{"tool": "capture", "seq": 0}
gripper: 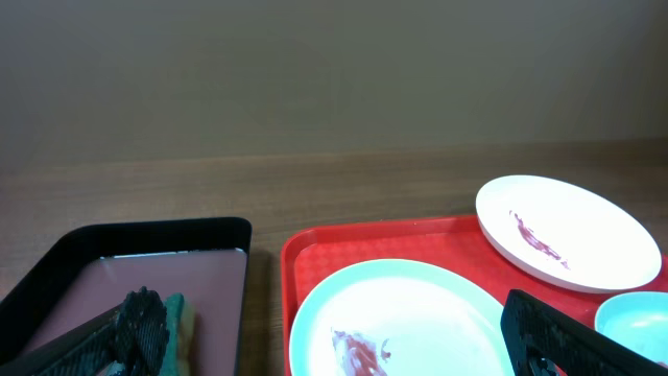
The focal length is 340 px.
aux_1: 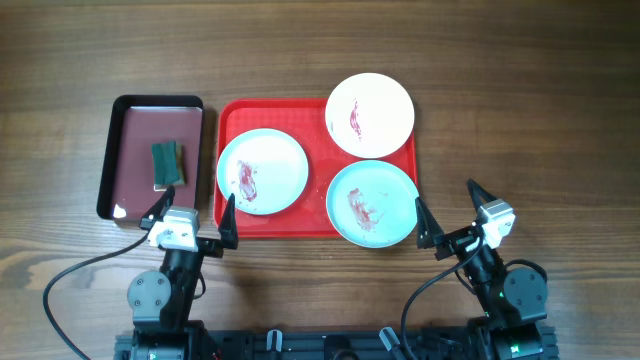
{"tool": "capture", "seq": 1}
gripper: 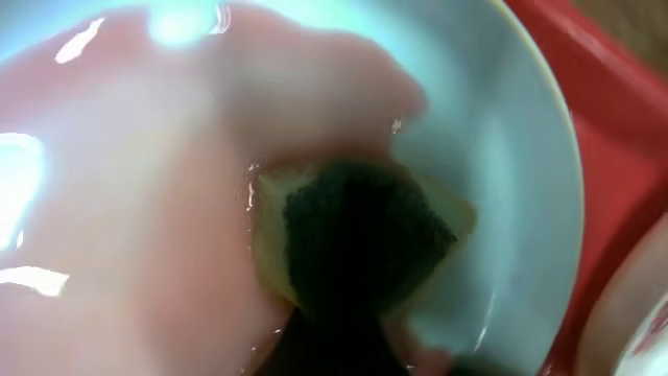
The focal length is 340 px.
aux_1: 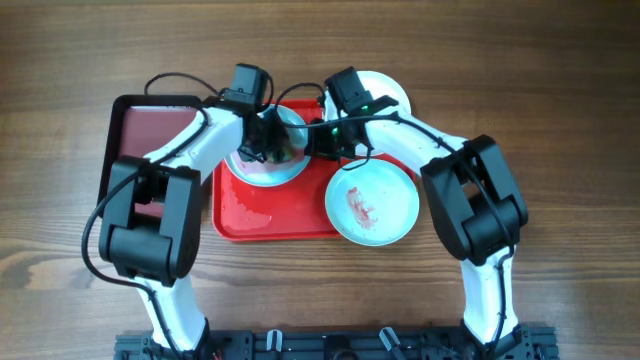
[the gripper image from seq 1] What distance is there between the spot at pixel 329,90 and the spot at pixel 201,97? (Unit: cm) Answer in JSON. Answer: {"estimate_cm": 3.1}
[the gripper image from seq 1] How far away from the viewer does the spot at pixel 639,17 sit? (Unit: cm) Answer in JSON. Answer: {"estimate_cm": 11.2}
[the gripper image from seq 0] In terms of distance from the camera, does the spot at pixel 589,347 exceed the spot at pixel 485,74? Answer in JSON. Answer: {"estimate": false}
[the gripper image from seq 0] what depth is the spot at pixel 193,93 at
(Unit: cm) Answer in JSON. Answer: {"estimate_cm": 52.5}
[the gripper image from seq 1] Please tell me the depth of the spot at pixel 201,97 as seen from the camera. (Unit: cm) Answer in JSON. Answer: {"estimate_cm": 8.2}
